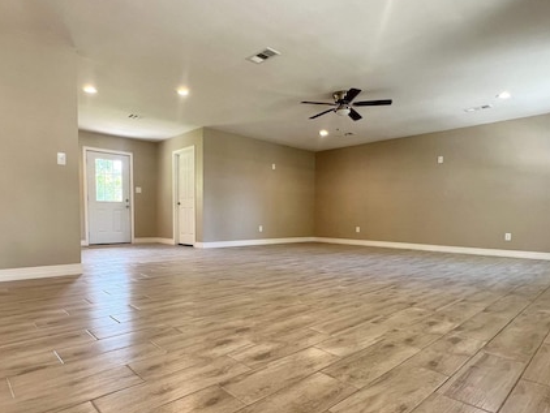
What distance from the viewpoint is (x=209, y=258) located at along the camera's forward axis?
5.34m

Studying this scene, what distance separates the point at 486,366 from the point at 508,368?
100 millimetres

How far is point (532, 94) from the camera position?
5058mm

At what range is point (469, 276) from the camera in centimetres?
400

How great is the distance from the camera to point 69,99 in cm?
374

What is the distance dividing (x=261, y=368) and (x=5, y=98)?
3627mm

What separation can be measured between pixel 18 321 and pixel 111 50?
9.44ft

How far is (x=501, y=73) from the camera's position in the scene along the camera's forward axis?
4.35 meters

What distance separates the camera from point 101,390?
4.18 ft

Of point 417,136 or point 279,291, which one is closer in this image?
point 279,291

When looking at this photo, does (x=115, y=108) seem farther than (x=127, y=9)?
Yes

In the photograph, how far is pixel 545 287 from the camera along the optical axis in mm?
3456

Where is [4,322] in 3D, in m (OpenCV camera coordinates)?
(-1.72, 0.74, 2.06)

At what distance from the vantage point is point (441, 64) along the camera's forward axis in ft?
13.4

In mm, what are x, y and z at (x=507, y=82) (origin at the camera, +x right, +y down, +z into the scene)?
(2951, -1535, 4634)

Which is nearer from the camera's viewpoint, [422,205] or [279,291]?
[279,291]

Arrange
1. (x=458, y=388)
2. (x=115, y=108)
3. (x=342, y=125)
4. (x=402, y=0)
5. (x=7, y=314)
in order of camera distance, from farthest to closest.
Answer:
(x=342, y=125) → (x=115, y=108) → (x=402, y=0) → (x=7, y=314) → (x=458, y=388)

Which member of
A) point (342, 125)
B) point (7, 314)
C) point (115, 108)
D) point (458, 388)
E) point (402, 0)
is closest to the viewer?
point (458, 388)

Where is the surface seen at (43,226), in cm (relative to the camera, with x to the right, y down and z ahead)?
(-245, 22, 354)

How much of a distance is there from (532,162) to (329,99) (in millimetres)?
3701

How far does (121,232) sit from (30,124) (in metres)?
4.51

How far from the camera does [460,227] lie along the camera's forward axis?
6.76 metres

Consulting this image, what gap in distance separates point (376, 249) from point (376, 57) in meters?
4.20
